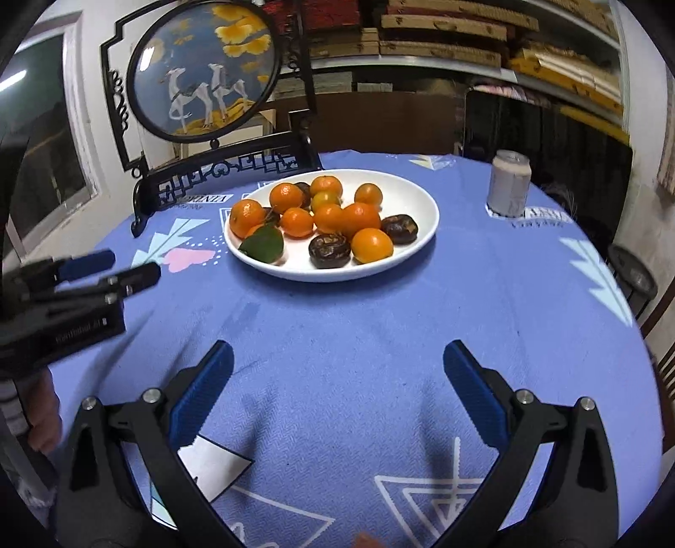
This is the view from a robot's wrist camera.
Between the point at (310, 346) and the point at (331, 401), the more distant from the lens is the point at (310, 346).
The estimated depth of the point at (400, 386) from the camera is 16.0cm.
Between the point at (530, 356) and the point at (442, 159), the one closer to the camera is the point at (530, 356).
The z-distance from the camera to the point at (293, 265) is 26.0cm.
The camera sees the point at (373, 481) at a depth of 11.2cm.
